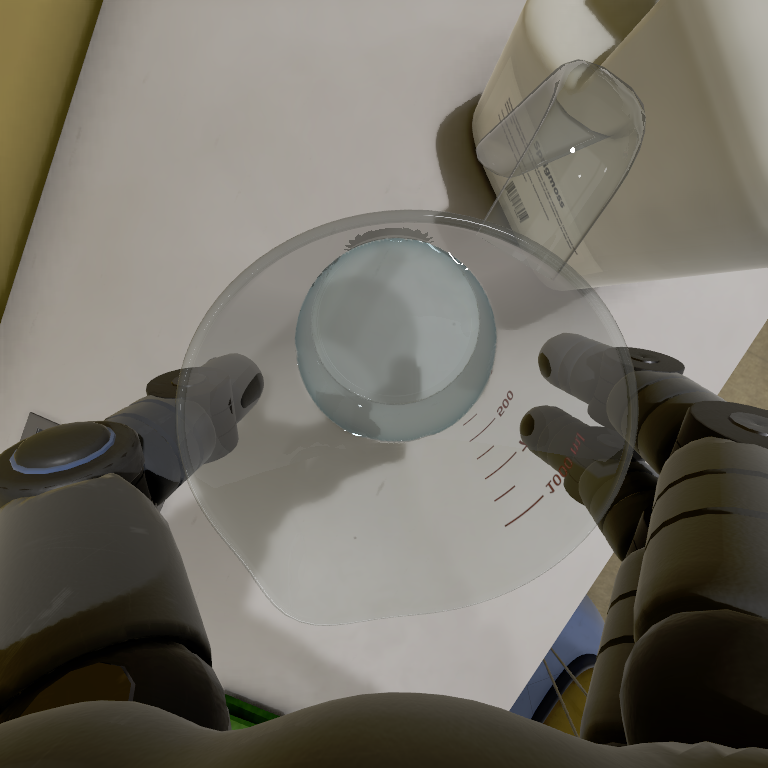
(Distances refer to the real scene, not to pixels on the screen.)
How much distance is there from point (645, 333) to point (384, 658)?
0.408m

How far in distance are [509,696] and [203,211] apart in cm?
56.2

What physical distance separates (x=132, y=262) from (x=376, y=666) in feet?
1.490

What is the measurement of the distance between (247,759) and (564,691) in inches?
53.80

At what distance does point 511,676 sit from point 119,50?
0.669m

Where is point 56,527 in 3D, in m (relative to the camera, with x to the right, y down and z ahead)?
(-0.054, 0.024, 0.065)

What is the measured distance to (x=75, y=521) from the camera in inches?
2.59

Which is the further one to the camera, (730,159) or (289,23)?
(289,23)

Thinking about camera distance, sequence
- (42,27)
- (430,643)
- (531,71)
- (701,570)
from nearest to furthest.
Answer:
1. (701,570)
2. (531,71)
3. (42,27)
4. (430,643)

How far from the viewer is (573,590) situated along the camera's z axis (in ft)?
1.291

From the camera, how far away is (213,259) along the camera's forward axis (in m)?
0.332

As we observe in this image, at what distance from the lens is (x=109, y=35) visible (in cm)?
30.1

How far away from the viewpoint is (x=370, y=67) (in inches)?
12.07

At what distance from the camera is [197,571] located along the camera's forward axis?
38.5 cm

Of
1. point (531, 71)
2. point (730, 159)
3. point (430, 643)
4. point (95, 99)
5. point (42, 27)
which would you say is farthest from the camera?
point (430, 643)

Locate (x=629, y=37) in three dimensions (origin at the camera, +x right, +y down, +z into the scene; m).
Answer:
(0.090, -0.127, 0.144)

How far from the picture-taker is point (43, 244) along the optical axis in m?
0.328

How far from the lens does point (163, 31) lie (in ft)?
0.986

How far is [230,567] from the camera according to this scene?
0.384 m

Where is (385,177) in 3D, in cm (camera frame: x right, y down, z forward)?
(0.1, -17.0, 32.1)

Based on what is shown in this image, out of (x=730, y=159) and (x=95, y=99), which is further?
(x=95, y=99)

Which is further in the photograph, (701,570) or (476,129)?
(476,129)

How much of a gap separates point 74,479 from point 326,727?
7.5cm
